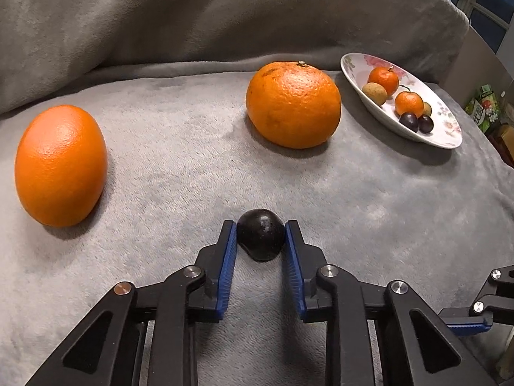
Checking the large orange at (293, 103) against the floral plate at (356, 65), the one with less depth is the large orange.
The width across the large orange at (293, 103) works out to 6.6cm.
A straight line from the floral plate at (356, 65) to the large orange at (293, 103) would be 18.0cm long.
